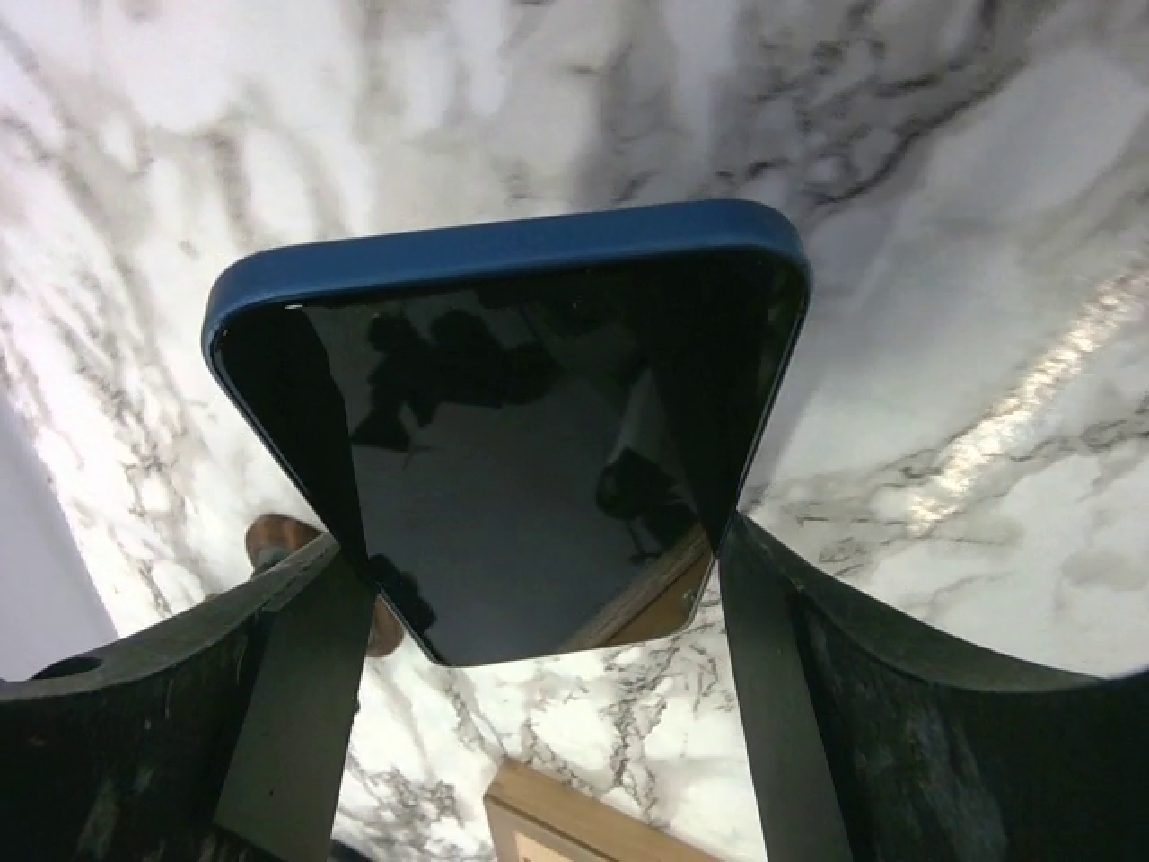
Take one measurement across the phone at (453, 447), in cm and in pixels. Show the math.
Actual size ≈ 7.0 cm
Endpoints: (281, 467), (765, 413)
Size in the image = sqrt((765 - 281)^2 + (467 - 413)^2) = 487 px
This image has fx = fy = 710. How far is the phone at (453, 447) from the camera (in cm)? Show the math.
Distance = focal length * actual size / size in the image = 710 * 7.0 / 487 = 10.2 cm
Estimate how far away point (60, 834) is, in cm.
6.2
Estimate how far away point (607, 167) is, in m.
0.15
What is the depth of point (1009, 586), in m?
0.17
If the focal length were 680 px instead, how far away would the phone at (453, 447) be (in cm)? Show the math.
Distance = focal length * actual size / size in the image = 680 * 7.0 / 487 = 9.8 cm
